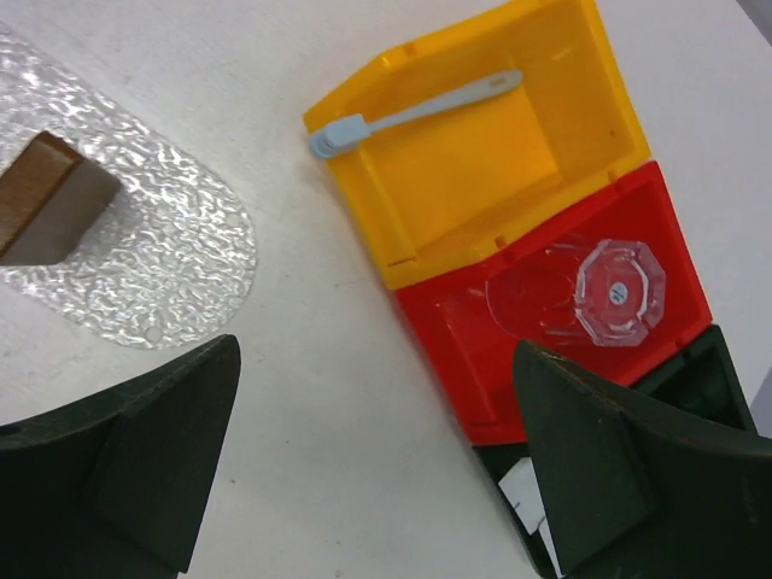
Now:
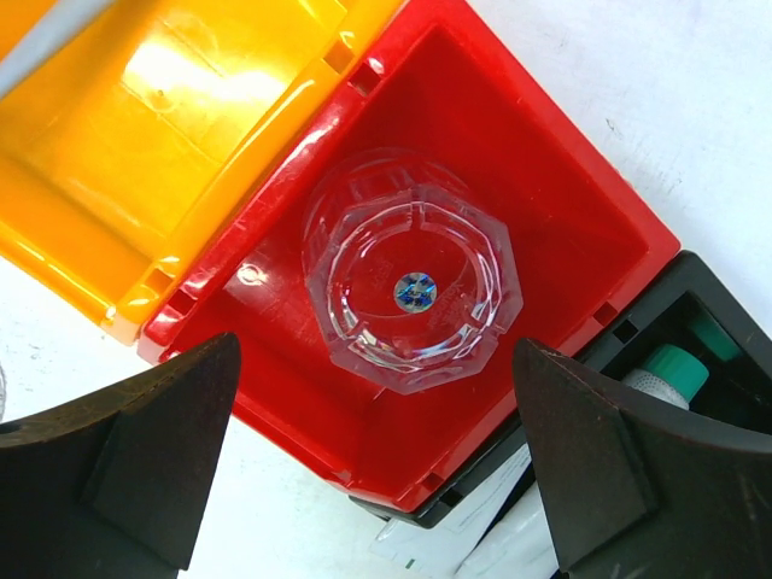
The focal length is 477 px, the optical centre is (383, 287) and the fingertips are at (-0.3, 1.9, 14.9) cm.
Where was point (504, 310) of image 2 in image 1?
[653, 316]
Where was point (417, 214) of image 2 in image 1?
[632, 255]
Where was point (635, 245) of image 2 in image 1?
[693, 314]
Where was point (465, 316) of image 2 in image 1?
[634, 314]
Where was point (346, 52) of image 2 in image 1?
[614, 174]
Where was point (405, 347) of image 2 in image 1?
[605, 321]
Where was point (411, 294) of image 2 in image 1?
[616, 294]
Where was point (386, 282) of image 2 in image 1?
[608, 284]
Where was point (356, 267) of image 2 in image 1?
[598, 271]
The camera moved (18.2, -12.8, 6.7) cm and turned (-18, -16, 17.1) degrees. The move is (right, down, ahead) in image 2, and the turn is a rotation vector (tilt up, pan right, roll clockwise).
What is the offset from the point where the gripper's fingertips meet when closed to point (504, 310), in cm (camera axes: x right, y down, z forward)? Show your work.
Same point in image 1: (653, 316)
Lens distortion: small
Without the rotation = (653, 316) rotated by (18, 16, -17.1) degrees = (866, 19)
Disparity in x = 866 - 504 = 362 px
Pixels from centre = 866 - 383 = 483 px
Depth = (focal length * move right - pixels from centre * move ahead) / disparity = (477 * 18.2 - 483 * 6.7) / 362 = (8681.4 - 3236.1) / 362 = 5445.3 / 362 = 15.0 cm
Right of the camera = (x - centre x) * depth / focal length = (504 - 383) * 15.0 / 477 = 3.8 cm
Down from the camera = (y - centre y) * depth / focal length = (310 - 287) * 15.0 / 477 = 0.7 cm
Offset = (right, down, depth) - fingertips = (3.8, 0.7, 15.0) - (-0.3, 1.9, 14.9) = (4.1, -1.2, 0.1) cm
Would the fingertips close on that exact spot? maybe
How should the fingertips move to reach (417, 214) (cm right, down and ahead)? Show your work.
Same point in image 1: (632, 255)
Lens distortion: small
Without the rotation = (632, 255) rotated by (18, 16, -17.1) degrees = (825, -57)
Disparity in x = 825 - 417 = 408 px
Pixels from centre = 825 - 383 = 442 px
Depth = (focal length * move right - pixels from centre * move ahead) / disparity = (477 * 18.2 - 442 * 6.7) / 408 = (8681.4 - 2961.4) / 408 = 5720 / 408 = 14.0 cm
Right of the camera = (x - centre x) * depth / focal length = (417 - 383) * 14.0 / 477 = 1.0 cm
Down from the camera = (y - centre y) * depth / focal length = (214 - 287) * 14.0 / 477 = -2.1 cm
Offset = (right, down, depth) - fingertips = (1.0, -2.1, 14.0) - (-0.3, 1.9, 14.9) = (1.3, -4.0, -0.9) cm
Would the fingertips close on that exact spot? no
